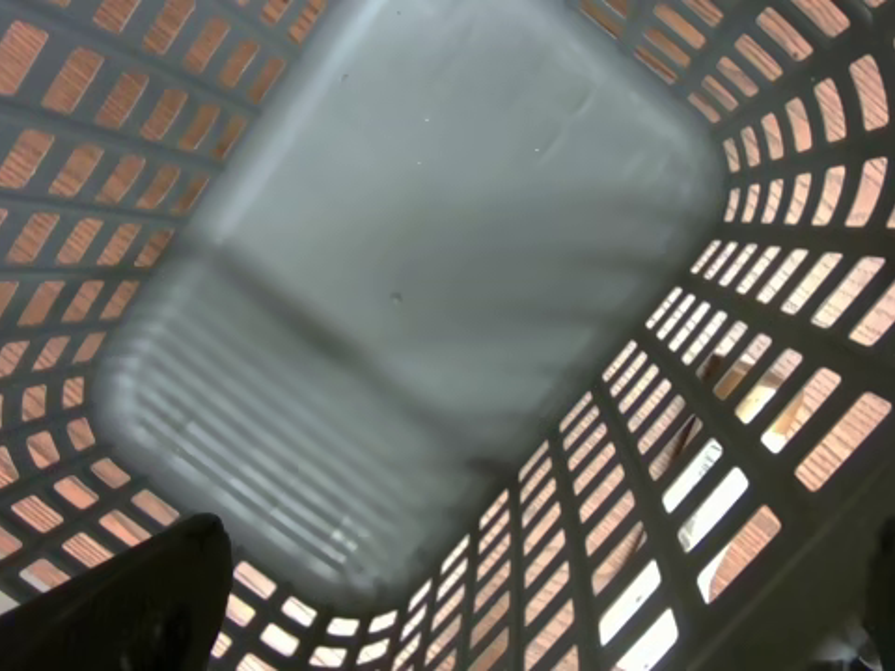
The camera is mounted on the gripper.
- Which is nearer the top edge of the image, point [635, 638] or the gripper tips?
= The gripper tips.
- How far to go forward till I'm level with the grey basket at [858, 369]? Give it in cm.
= 6.3
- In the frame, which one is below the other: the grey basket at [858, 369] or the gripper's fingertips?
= The gripper's fingertips.
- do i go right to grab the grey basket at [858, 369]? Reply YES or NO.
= YES.
